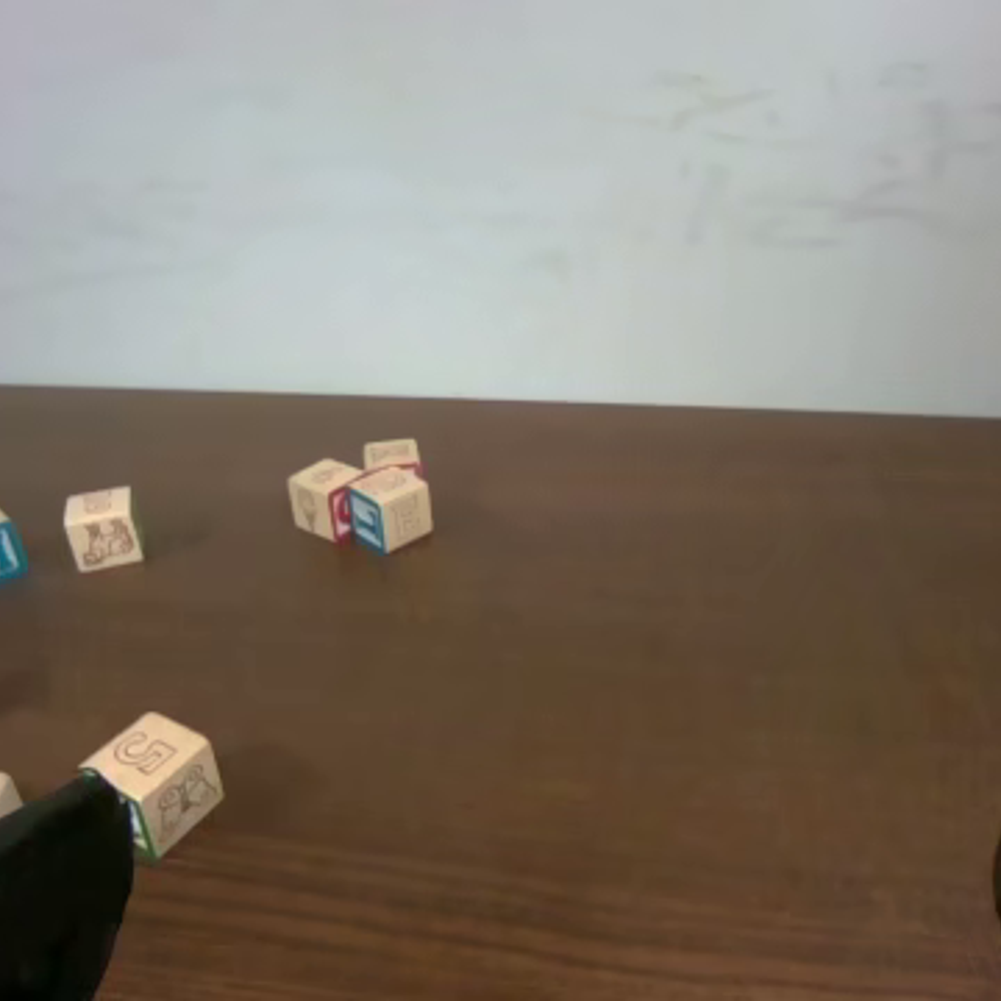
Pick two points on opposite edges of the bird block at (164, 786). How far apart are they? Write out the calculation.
Actual size ~ 4.0 cm
Endpoints: (122, 732), (194, 824)
Size in pixels = sqrt((194 - 122)**2 + (824 - 732)**2) = 117 px
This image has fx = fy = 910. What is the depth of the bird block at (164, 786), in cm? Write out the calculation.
Depth = focal length * actual size / size in pixels = 910 * 4.0 / 117 = 31.1 cm
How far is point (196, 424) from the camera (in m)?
0.606
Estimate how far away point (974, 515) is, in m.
0.489
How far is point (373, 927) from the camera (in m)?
0.275
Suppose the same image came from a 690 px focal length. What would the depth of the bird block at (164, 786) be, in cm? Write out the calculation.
Depth = focal length * actual size / size in pixels = 690 * 4.0 / 117 = 23.6 cm
